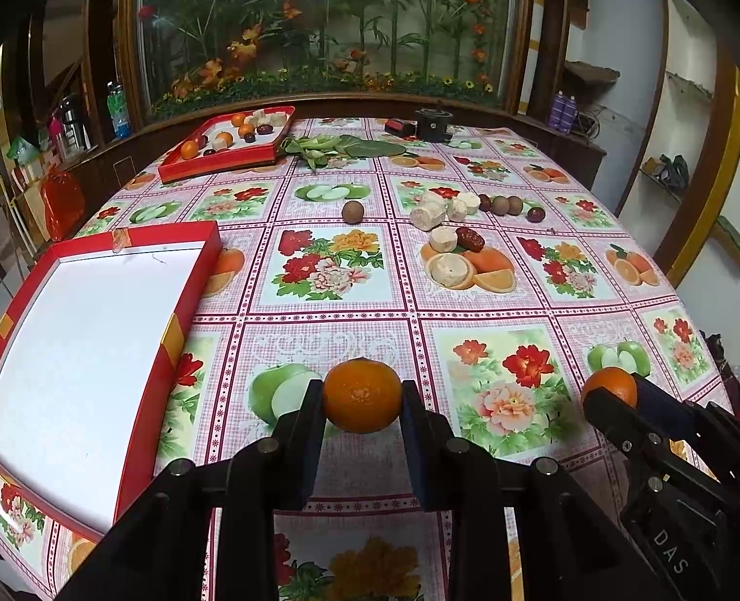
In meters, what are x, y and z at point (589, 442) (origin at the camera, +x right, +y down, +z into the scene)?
(0.145, 0.091, 0.141)

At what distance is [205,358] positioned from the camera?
17.4 centimetres

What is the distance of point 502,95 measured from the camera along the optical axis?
3.651ft

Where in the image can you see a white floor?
[85,363]

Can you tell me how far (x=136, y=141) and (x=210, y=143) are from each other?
0.972m

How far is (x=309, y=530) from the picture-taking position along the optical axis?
11.0 cm

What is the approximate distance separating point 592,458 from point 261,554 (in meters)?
0.197

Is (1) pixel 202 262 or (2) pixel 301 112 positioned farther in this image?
(2) pixel 301 112

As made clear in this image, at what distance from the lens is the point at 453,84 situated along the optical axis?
1099 millimetres

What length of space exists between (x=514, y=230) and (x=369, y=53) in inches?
48.39

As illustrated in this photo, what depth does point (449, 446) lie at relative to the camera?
3.00 inches

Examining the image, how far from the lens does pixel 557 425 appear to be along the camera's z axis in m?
0.152

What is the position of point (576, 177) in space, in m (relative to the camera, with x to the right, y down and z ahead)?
(1.111, -0.670, 1.235)

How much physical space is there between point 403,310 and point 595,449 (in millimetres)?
171

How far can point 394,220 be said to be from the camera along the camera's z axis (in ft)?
0.963

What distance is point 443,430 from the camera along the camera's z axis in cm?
8.7

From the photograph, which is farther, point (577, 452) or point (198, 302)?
point (198, 302)

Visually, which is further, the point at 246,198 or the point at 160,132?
the point at 160,132
